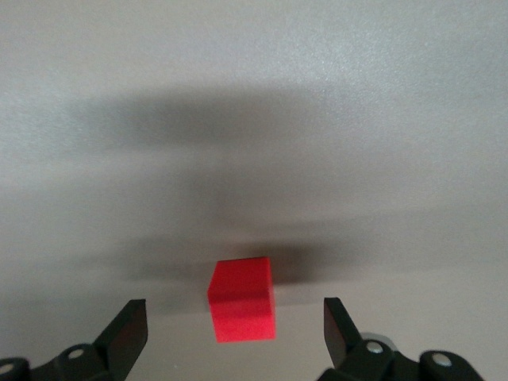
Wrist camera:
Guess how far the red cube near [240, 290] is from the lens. 6.9 inches.
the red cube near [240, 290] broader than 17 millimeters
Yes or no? Yes.
